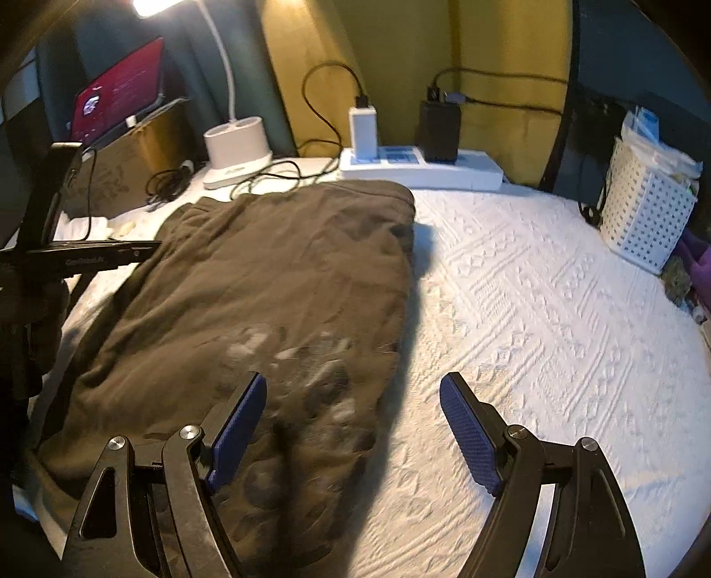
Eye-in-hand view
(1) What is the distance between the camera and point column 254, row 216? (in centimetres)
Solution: 22.6 centimetres
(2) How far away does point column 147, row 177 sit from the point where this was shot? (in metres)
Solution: 0.293 metres
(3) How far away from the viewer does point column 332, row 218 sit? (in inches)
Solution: 8.4 inches
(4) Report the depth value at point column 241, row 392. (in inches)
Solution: 3.7 inches
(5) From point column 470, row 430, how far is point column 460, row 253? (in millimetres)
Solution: 157 millimetres
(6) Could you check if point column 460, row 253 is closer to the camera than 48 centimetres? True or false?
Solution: true
